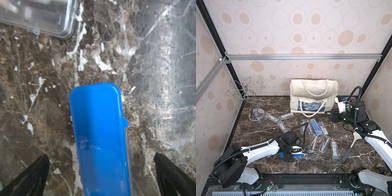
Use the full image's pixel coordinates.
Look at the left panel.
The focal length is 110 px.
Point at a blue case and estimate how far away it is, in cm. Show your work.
Pixel: (99, 135)
Edge pixels: (76, 145), (127, 137)
Span in pixels = √((127 − 76)² + (145 − 137)²) = 52 px
Real span ≈ 4.9 cm
Distance = focal length × real span / span in pixels = 110 × 4.9 / 52 = 10.4 cm
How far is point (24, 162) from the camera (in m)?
0.147
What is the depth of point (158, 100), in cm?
10.7
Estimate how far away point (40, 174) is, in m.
0.082
